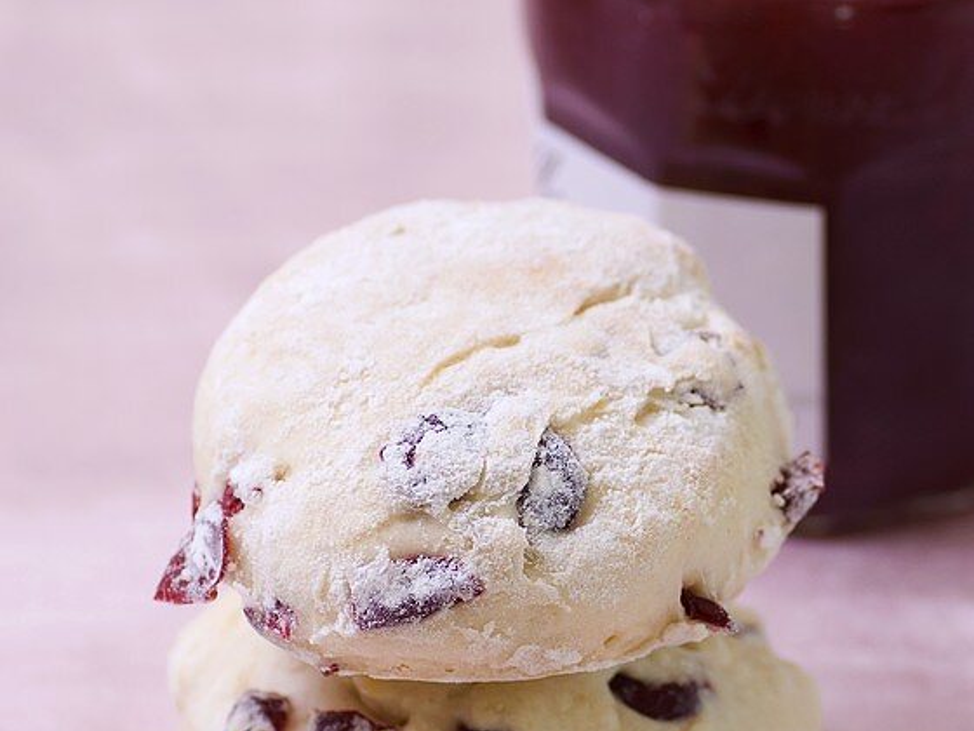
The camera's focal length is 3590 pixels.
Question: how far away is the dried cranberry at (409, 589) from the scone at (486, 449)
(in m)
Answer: 0.017

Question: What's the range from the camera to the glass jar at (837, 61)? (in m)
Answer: 0.441

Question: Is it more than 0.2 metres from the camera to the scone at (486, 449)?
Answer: yes

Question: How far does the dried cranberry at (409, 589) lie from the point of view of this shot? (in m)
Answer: 0.369

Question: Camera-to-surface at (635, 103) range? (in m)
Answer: 0.457

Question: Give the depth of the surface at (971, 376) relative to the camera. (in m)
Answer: 0.480

